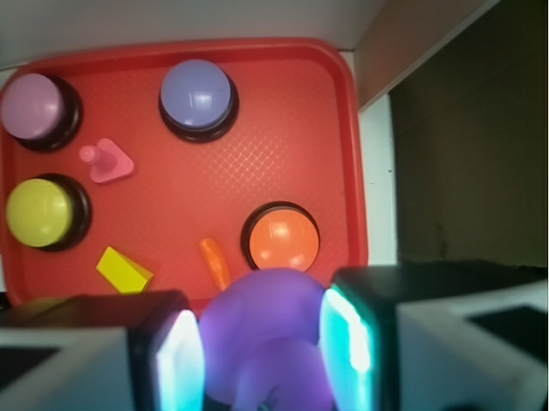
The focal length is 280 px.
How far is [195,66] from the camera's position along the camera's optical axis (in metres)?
0.280

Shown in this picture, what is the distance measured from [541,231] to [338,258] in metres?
0.186

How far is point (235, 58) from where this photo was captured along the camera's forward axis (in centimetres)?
31.2

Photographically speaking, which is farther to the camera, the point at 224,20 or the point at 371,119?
the point at 371,119

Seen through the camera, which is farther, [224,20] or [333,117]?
[333,117]

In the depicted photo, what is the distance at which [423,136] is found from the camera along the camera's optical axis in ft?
1.046

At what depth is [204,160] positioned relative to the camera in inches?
12.38

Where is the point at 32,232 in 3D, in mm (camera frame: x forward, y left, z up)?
(274, 234, -24)

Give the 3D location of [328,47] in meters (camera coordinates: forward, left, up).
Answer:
(0.310, -0.076, 0.182)

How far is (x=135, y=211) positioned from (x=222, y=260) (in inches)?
4.34

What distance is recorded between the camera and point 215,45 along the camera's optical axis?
0.300 m

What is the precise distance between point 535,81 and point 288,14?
0.221m

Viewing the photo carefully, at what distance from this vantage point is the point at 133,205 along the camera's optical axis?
30.9 centimetres

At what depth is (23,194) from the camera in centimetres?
27.1

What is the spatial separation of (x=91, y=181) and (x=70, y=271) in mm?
103

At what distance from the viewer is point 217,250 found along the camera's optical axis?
0.302 meters

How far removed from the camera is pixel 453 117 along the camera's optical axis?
0.276m

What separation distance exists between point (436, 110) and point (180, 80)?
27.3 cm

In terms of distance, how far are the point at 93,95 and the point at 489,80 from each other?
0.398 metres

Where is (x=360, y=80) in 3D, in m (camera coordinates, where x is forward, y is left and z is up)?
(0.316, -0.114, 0.147)
